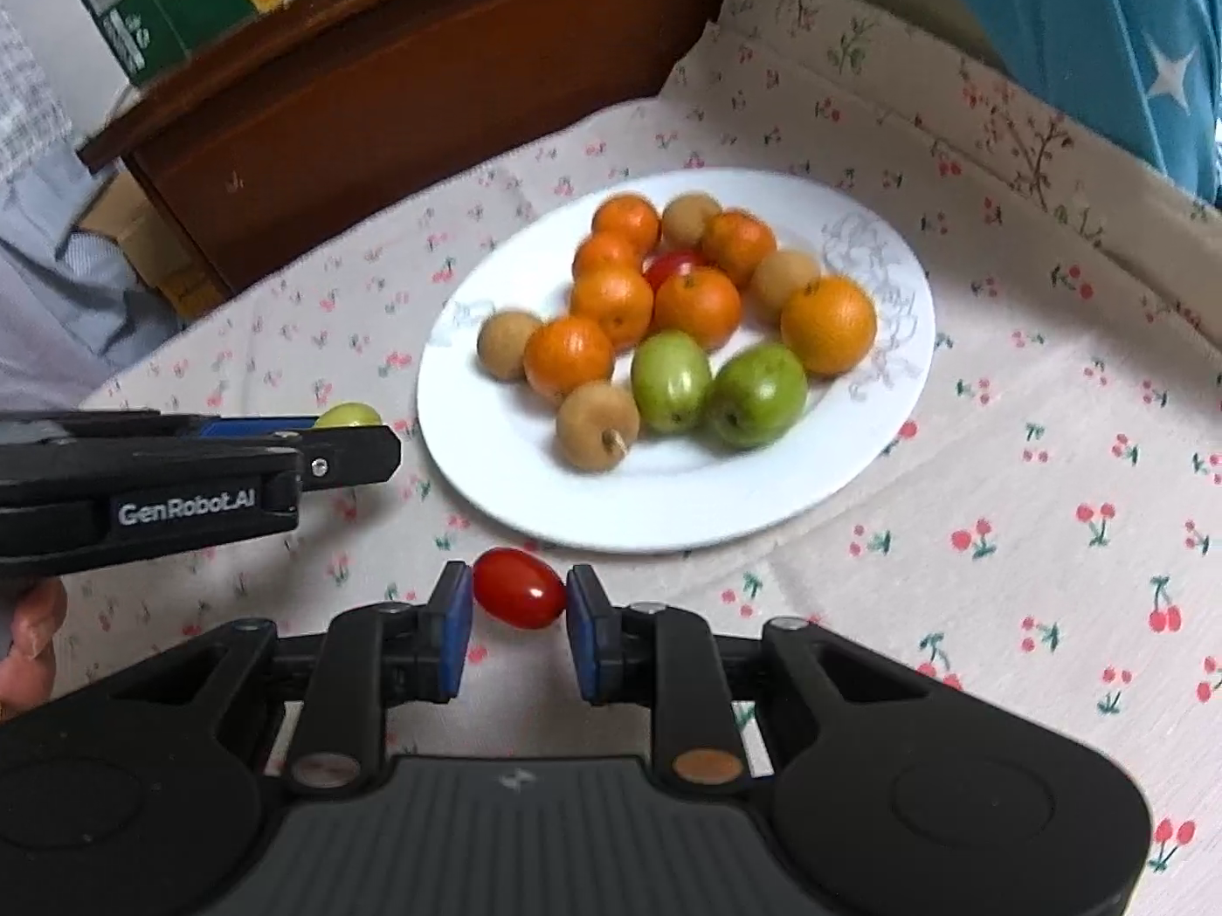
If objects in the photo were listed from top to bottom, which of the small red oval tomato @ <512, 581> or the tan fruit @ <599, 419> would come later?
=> The small red oval tomato
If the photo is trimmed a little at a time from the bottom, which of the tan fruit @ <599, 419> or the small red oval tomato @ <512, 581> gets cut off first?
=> The small red oval tomato
